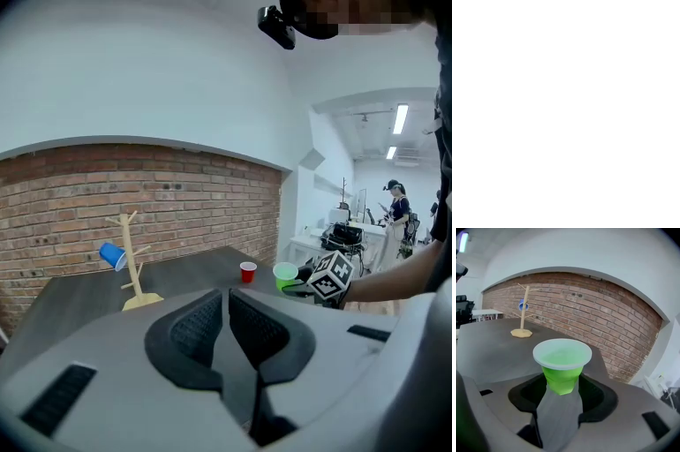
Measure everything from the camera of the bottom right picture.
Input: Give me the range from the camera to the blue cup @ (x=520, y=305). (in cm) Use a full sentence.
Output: From the lens, the blue cup @ (x=520, y=305) is about 38.3 centimetres away.
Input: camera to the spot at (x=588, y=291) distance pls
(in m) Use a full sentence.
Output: The spot at (x=588, y=291) lies at roughly 0.589 metres from the camera.
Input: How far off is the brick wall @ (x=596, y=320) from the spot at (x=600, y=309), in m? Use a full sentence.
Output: The Euclidean distance from the spot at (x=600, y=309) to the brick wall @ (x=596, y=320) measures 0.119 metres.
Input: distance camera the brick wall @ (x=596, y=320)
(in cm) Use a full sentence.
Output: The brick wall @ (x=596, y=320) is at a depth of 64.9 centimetres.
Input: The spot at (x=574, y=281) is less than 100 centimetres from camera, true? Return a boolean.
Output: True
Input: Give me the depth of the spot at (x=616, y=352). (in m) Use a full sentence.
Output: The spot at (x=616, y=352) has a depth from the camera of 0.669 metres.
